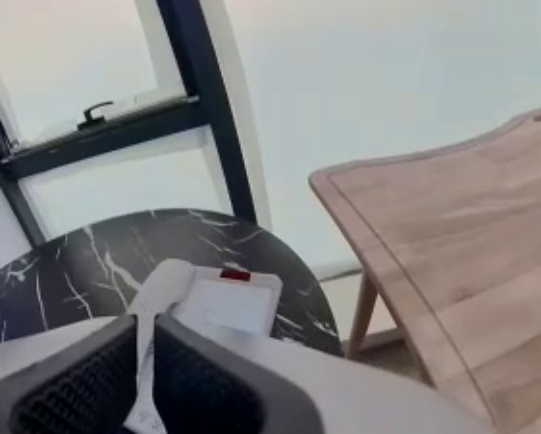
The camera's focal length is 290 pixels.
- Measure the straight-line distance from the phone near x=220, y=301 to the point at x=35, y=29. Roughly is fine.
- Approx. 43 inches
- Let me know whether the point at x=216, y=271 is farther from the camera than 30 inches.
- Nope
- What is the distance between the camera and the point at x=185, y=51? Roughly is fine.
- Approx. 30 inches
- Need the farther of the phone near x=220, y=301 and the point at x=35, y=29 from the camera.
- The point at x=35, y=29
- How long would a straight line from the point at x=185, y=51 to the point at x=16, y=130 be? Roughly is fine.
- Approx. 31 inches
